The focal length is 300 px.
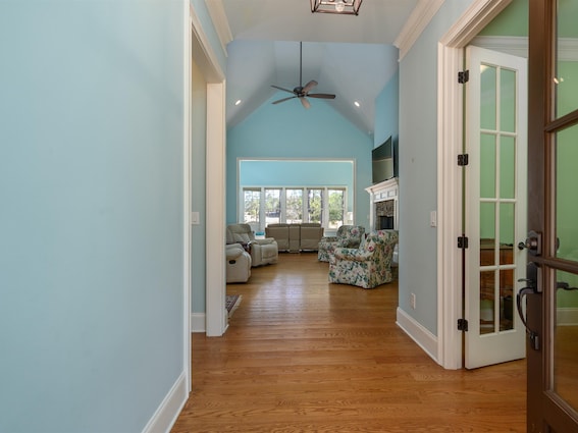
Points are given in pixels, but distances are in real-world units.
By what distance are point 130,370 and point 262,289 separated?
314 cm

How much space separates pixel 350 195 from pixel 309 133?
3.44 metres

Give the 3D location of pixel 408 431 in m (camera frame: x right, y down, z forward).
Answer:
(0.58, 1.04, 1.42)

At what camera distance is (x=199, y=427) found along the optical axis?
4.88ft

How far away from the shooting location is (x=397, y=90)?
559cm

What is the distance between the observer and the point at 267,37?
281cm

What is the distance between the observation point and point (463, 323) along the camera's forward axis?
1.95 meters

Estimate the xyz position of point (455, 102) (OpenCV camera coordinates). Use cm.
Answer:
(112, -77, 196)

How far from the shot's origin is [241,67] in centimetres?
593

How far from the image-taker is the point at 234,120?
338 inches

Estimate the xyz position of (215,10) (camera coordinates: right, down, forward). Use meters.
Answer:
(-0.54, -1.53, 2.24)

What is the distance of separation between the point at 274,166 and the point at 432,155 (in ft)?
31.9

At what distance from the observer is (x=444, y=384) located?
179 cm

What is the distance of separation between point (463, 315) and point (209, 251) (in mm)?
1977

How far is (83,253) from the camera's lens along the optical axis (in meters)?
0.90

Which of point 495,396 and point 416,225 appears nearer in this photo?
point 495,396

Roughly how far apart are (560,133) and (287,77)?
26.9ft

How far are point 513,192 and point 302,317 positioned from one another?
2.14 meters

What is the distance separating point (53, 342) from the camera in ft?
2.63

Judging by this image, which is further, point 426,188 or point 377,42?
point 377,42

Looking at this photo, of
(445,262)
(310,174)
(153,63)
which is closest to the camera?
(153,63)

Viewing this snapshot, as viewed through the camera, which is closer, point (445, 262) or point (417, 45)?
point (445, 262)

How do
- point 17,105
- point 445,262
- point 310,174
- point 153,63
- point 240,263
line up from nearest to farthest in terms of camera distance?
point 17,105 < point 153,63 < point 445,262 < point 240,263 < point 310,174
